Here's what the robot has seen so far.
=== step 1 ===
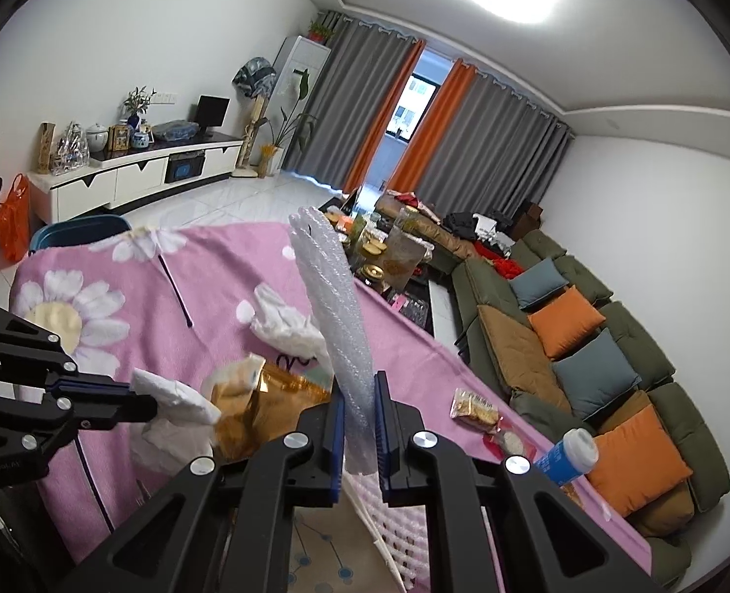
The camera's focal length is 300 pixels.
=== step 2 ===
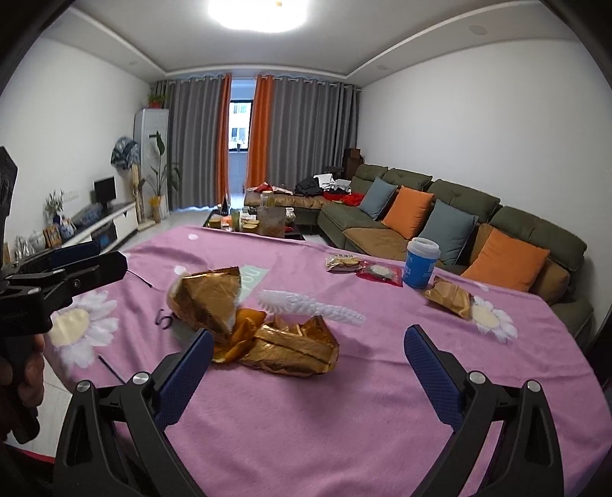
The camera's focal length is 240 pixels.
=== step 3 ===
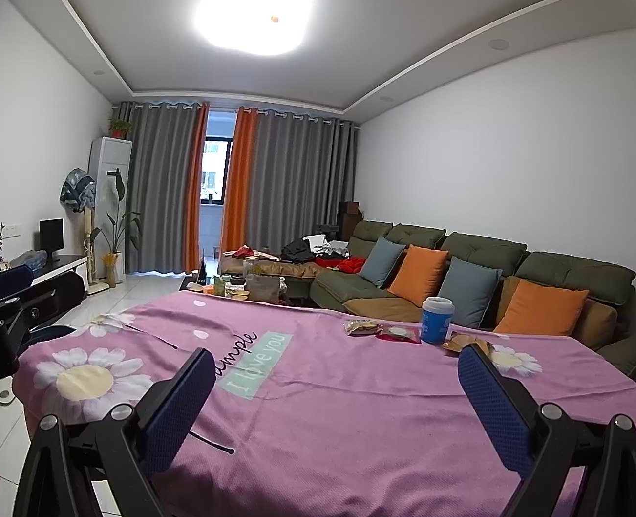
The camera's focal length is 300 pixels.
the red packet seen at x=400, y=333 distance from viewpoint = 52.2 cm
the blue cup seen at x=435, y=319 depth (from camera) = 48.8 cm
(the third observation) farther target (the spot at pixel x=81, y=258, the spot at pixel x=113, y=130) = the spot at pixel x=113, y=130
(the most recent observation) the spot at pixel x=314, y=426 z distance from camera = 26.4 cm
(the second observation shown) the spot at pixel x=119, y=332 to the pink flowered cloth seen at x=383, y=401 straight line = 30.2 cm
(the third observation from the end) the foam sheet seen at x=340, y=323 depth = 11.4 cm
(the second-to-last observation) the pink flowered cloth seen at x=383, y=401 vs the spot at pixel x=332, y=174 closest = the pink flowered cloth seen at x=383, y=401
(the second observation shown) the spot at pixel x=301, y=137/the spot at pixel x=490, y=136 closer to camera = the spot at pixel x=490, y=136
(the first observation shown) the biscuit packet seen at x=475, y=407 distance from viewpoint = 33.2 cm
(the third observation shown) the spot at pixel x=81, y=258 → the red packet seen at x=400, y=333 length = 309.0 cm
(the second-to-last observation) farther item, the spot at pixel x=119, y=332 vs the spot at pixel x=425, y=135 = the spot at pixel x=425, y=135
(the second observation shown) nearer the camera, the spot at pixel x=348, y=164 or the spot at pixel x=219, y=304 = the spot at pixel x=219, y=304
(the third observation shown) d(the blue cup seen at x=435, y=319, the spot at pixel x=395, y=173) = 295.6 cm
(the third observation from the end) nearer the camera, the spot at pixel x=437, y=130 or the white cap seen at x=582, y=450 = the white cap seen at x=582, y=450
